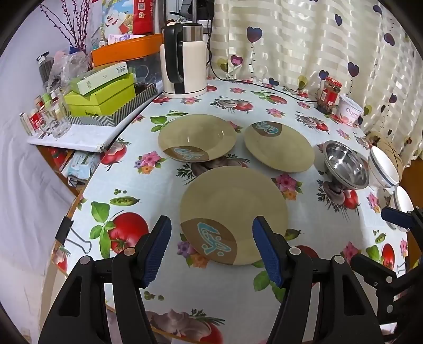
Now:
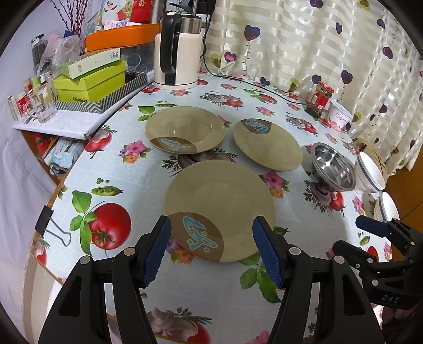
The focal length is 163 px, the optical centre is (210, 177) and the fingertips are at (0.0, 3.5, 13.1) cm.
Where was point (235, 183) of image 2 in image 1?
[248, 188]
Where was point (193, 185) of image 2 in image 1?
[207, 192]
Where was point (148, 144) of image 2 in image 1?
[162, 154]
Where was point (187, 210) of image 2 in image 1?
[201, 216]
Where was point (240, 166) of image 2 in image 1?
[252, 170]
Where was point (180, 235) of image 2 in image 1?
[195, 240]
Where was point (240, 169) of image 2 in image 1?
[252, 173]
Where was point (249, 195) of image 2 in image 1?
[262, 199]
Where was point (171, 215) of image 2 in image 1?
[186, 222]
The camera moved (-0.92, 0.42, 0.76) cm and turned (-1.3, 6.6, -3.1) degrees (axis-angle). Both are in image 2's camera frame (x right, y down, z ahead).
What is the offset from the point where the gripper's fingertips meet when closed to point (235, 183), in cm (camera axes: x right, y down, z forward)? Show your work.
Same point in image 1: (248, 188)
Lens distortion: small
Without the rotation = (248, 188) rotated by (1.3, -6.6, 3.1) degrees = (228, 186)
Parallax in x = 228 − 235 = -7 px, too small to triangulate
Depth by eye ≈ 23.8 cm
Right of the camera ≈ 3.8 cm
Down from the camera ≈ 0.9 cm
From the fingertips = (right, down, depth) − fingertips = (3.8, 0.9, 23.8) − (0.0, 3.5, 13.1) = (3.8, -2.6, 10.7) cm
Between the fingers? no
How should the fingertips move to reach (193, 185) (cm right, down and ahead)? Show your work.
Same point in image 1: (207, 192)
Lens distortion: small
Without the rotation = (207, 192) rotated by (1.3, -6.6, 3.1) degrees = (187, 188)
Parallax in x = 187 − 193 = -6 px, too small to triangulate
Depth by eye ≈ 22.5 cm
Right of the camera = (x − centre x) × depth ÷ focal length = (193 − 210) × 22.5 ÷ 163 = -2.3 cm
Down from the camera = (y − centre y) × depth ÷ focal length = (185 − 177) × 22.5 ÷ 163 = 1.1 cm
From the fingertips = (right, down, depth) − fingertips = (-2.3, 1.1, 22.5) − (0.0, 3.5, 13.1) = (-2.3, -2.4, 9.4) cm
Between the fingers? no
